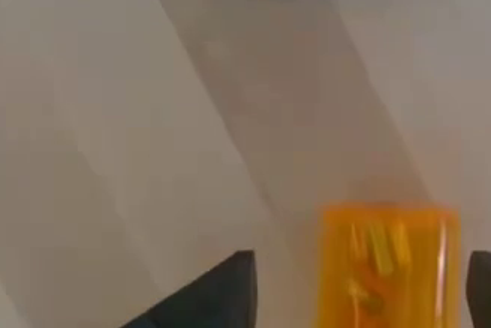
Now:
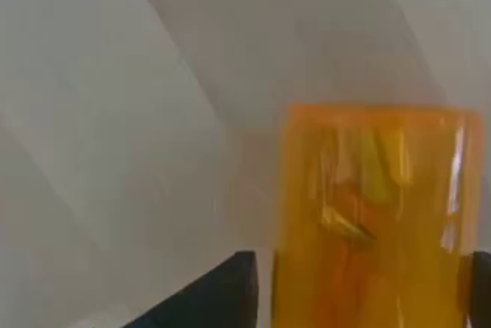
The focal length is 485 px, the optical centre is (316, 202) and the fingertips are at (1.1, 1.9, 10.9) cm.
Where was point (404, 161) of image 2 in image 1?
[405, 246]
